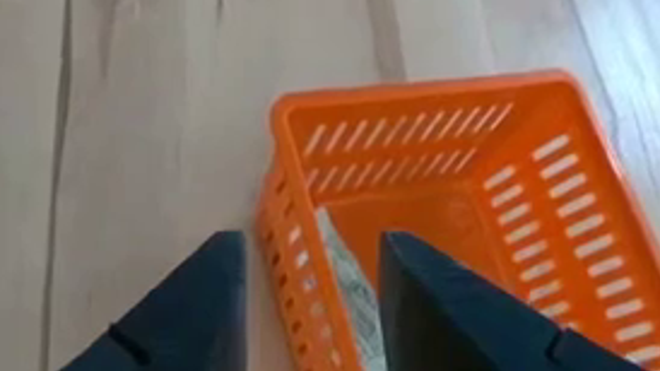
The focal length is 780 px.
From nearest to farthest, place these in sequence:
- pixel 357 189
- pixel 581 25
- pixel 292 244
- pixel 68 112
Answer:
pixel 292 244 → pixel 68 112 → pixel 357 189 → pixel 581 25

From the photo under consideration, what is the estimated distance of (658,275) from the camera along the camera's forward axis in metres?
0.245

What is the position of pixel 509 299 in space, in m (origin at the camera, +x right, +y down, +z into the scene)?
(0.019, 0.012, 0.088)

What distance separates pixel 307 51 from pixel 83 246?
114 millimetres

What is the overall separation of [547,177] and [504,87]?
40mm

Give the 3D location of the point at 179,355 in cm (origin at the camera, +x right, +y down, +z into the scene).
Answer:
(-1.4, 1.5, 7.1)

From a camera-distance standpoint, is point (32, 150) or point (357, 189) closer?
point (32, 150)

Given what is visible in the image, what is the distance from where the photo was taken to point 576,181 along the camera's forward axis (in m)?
0.263

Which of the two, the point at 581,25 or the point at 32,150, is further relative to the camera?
the point at 581,25

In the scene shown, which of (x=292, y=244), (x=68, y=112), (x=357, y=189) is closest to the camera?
(x=292, y=244)

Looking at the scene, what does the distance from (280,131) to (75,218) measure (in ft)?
0.239

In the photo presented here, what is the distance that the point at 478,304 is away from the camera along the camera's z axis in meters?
0.087

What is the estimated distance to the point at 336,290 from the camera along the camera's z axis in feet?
0.650

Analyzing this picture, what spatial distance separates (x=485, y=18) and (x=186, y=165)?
0.156 metres

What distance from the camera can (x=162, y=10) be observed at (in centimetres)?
27.6

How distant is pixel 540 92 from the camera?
0.849 feet

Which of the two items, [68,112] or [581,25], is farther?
[581,25]

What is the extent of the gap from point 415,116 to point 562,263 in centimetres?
7.4

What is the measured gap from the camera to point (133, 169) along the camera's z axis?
24.7cm

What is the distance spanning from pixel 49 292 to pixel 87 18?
97 mm

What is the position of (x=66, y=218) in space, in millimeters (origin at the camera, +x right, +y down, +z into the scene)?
(-80, 10, 232)

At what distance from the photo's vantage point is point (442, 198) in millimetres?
288

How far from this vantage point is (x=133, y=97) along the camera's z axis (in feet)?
0.843
